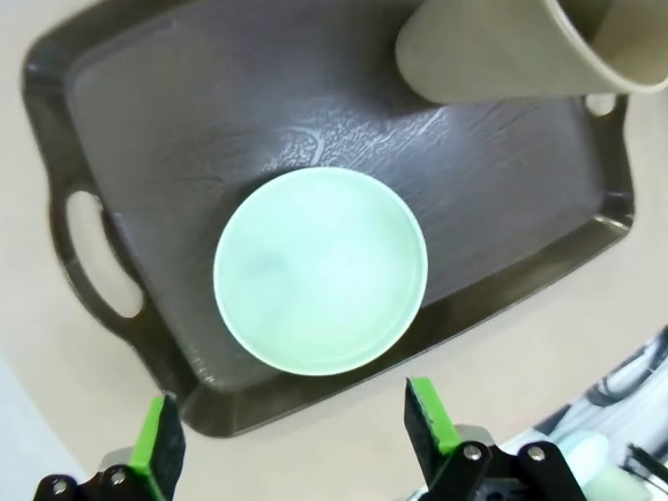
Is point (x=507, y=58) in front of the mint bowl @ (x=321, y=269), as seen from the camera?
Yep
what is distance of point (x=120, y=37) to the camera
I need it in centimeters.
Its depth is about 21.6 cm.
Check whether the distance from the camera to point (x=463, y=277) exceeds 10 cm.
Yep
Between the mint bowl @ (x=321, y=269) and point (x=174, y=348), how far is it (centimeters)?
Roughly 11.2 cm in a straight line.
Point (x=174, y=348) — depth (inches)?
Depth: 10.3 in.
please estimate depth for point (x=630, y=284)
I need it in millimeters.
The depth is 341 mm.
